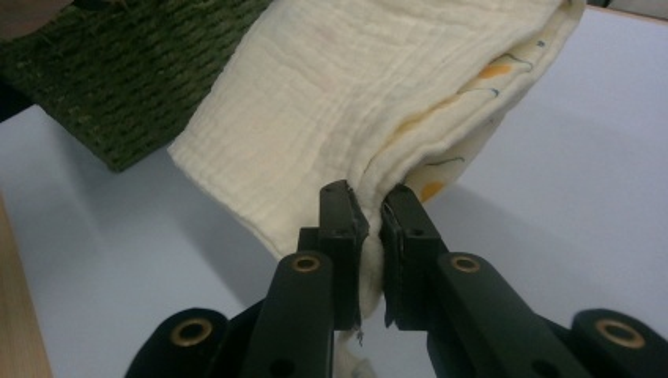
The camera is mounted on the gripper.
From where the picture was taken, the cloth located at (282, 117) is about 16 cm away.
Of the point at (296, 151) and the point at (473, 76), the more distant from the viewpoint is the point at (296, 151).
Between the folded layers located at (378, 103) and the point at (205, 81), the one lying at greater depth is the point at (205, 81).
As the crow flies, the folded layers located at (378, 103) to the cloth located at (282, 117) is 5 cm.
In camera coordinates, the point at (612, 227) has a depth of 20 cm.
